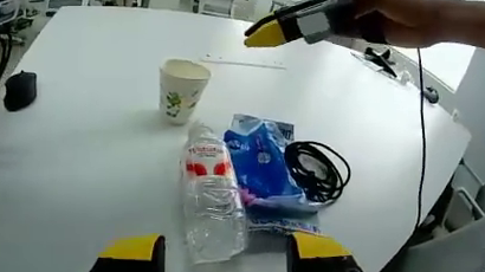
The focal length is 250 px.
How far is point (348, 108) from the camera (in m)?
0.625
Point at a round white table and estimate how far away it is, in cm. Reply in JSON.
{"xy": [77, 141], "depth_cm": 28.1}
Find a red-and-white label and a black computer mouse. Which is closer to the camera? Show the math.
Red-and-white label: pixel (207, 162), depth ≈ 24.2 cm
Black computer mouse: pixel (19, 89), depth ≈ 28.6 cm
Comparison: 24.2 < 28.6
Closer to the camera: red-and-white label
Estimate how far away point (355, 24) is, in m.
0.239
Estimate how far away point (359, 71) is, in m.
1.096
